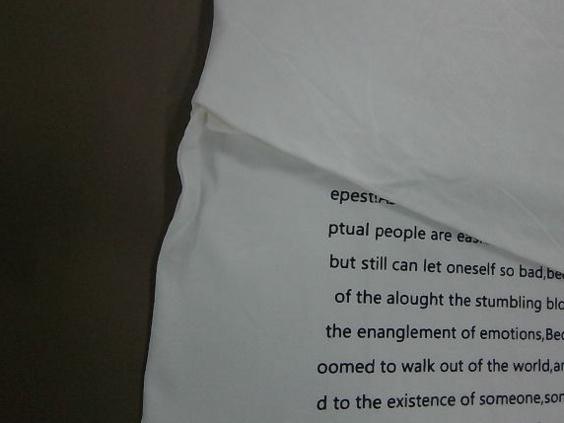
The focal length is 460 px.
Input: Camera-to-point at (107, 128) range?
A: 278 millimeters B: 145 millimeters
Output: A: 278 millimeters
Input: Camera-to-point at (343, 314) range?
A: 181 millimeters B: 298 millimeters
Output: B: 298 millimeters
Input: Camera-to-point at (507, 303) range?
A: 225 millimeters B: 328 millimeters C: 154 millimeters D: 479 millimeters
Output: B: 328 millimeters
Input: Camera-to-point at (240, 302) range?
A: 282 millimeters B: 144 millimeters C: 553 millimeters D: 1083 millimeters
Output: A: 282 millimeters
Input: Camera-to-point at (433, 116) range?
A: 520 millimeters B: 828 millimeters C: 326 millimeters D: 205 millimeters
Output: C: 326 millimeters
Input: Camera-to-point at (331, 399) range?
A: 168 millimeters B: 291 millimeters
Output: B: 291 millimeters
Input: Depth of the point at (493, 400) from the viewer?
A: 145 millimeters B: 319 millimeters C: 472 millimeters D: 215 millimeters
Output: B: 319 millimeters
